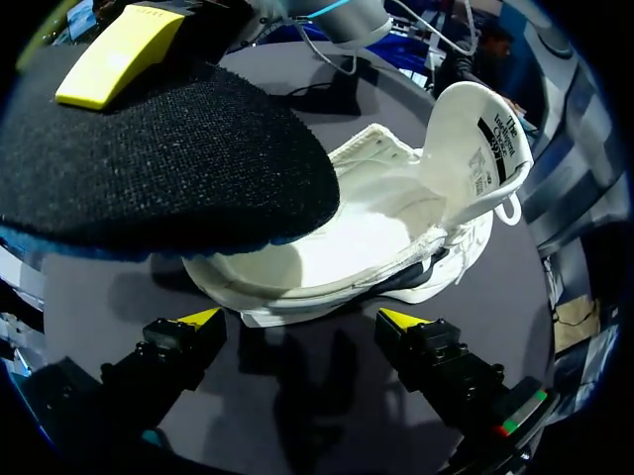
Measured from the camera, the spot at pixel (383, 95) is 34.9 cm away.
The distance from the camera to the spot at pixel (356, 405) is 13.9 cm.
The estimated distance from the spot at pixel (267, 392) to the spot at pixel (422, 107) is 54.1 cm.
